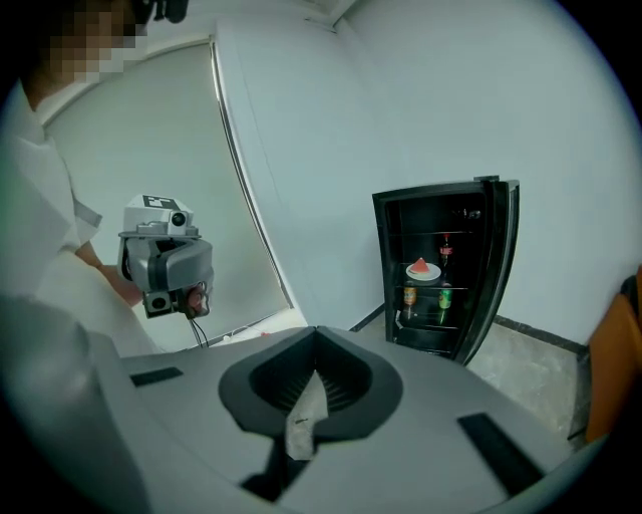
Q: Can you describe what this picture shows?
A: A wide-angle view from a gripper shows a person in a white top holding a grey device in a room, with a small black fridge holding bottles and a plate of food.
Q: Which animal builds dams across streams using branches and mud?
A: The beaver
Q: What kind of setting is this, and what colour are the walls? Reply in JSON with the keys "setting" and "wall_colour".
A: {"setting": "indoor room", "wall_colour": "white"}
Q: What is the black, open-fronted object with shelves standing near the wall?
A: A small fridge
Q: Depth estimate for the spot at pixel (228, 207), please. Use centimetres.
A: 77.0 cm
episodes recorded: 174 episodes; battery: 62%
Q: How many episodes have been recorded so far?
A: 174 episodes
